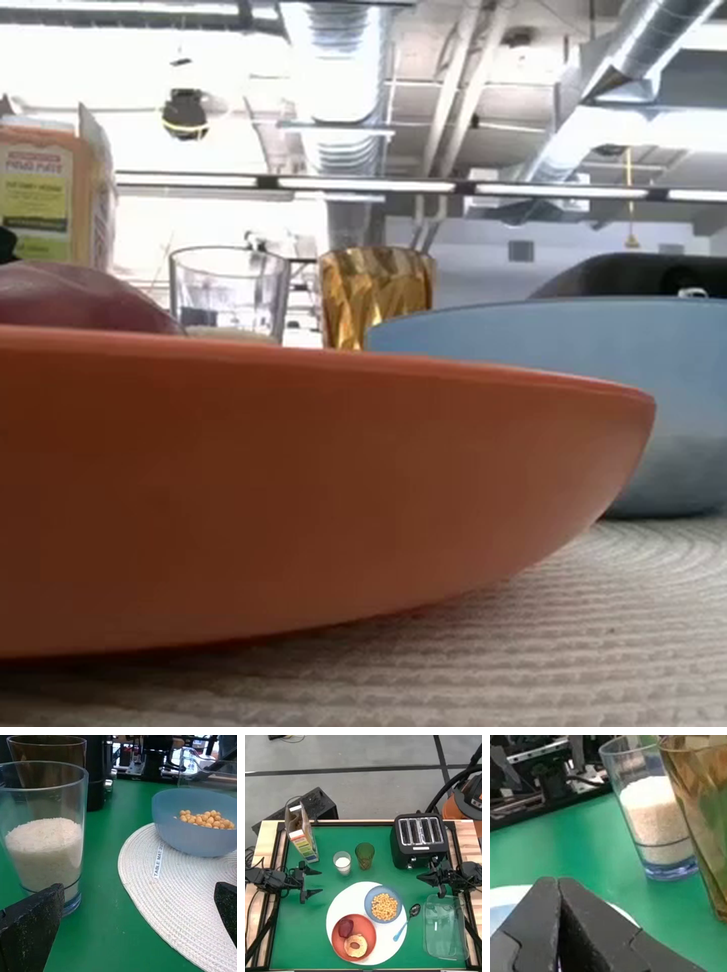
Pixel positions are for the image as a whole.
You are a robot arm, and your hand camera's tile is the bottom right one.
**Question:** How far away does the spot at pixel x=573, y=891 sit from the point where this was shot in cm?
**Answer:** Maybe 9.4 cm.

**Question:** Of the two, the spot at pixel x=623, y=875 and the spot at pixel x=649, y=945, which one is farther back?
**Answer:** Farther: the spot at pixel x=623, y=875

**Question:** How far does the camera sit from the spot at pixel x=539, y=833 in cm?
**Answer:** Somewhere near 67.8 cm.

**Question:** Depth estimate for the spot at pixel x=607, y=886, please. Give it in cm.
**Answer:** 47.4 cm, roughly.

